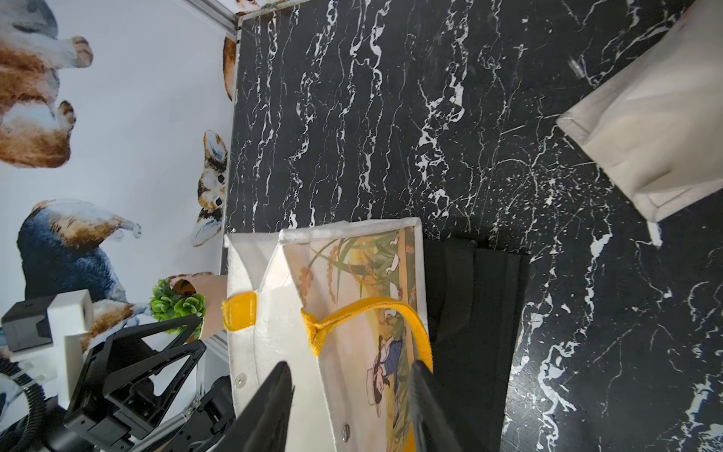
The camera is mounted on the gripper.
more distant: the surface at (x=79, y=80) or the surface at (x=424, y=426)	surface at (x=79, y=80)
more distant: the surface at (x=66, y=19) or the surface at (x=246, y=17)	surface at (x=246, y=17)
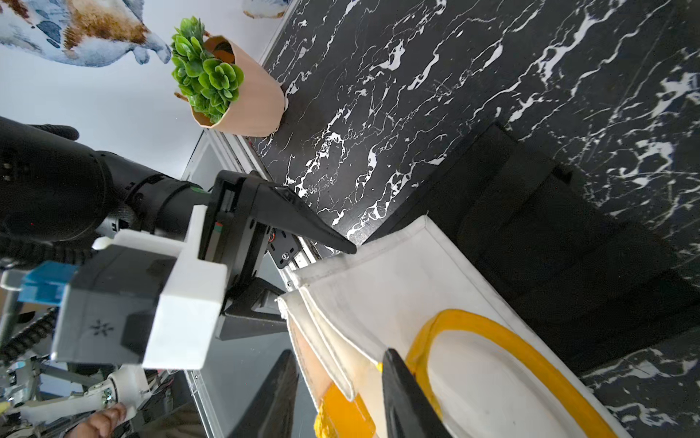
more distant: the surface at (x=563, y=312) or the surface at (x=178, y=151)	surface at (x=178, y=151)
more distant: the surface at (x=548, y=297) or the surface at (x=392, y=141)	surface at (x=392, y=141)
